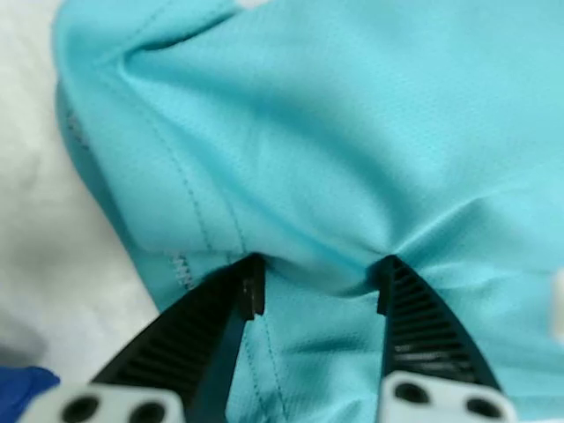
The cloth at x=352, y=142 from the surface at x=55, y=139, distance in cm?
Just about 8.0 cm.

Need to know if the surface at x=462, y=397 is further from the camera than the surface at x=55, y=139. Reply YES or NO.
NO

How far away does the cloth at x=352, y=142 sit from the point where this was shot in cm?
About 11.1 cm.

Identify the one closer to the camera: the surface at x=267, y=352 or the surface at x=0, y=145.
The surface at x=0, y=145 is closest.

What distance is the surface at x=273, y=154 from the camera at in cm?
The surface at x=273, y=154 sits about 11.4 cm away.

